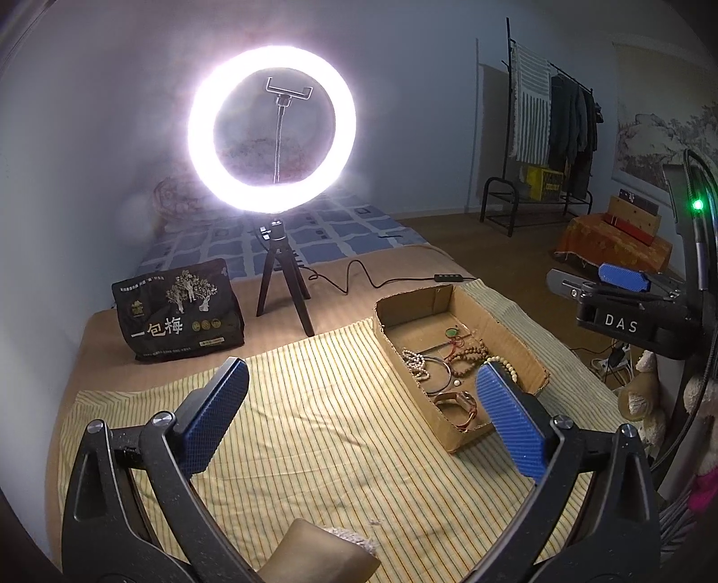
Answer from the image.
Is the spot at pixel (526, 217) located more distant from the camera compared to the spot at pixel (571, 240)? (Y/N) Y.
If I'm looking through this camera, how far away is the spot at pixel (472, 225)? A rough figure will do. Use a full sentence. The spot at pixel (472, 225) sits 1.9 meters from the camera.
Based on this photo, what's the distance between the spot at pixel (422, 200) and the spot at pixel (472, 225)? A rough figure will do. Use a full sentence. The direct distance between the spot at pixel (422, 200) and the spot at pixel (472, 225) works out to 0.4 meters.
Tell me how far into the scene the spot at pixel (140, 313) sits, measured from the camera. A rough figure will do. Use a full sentence. The spot at pixel (140, 313) has a depth from the camera of 0.4 meters.
